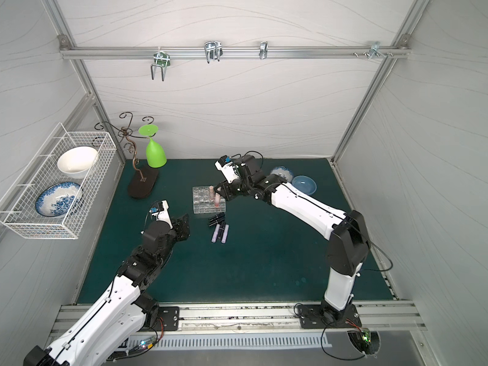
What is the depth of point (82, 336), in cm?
43.5
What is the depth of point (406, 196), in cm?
81.3
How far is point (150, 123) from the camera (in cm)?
91.5
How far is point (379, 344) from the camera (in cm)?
71.0
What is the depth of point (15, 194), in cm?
59.3
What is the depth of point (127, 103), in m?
0.99
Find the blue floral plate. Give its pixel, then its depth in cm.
(57, 199), 65.6 cm
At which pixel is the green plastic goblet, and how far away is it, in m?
(156, 157), 0.936 m
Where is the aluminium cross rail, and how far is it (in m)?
(398, 50), 0.809 m
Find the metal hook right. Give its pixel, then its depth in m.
(374, 48), 0.788 m
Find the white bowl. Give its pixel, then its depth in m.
(76, 165), 0.747 m
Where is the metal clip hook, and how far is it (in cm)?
(263, 52), 79.8 cm
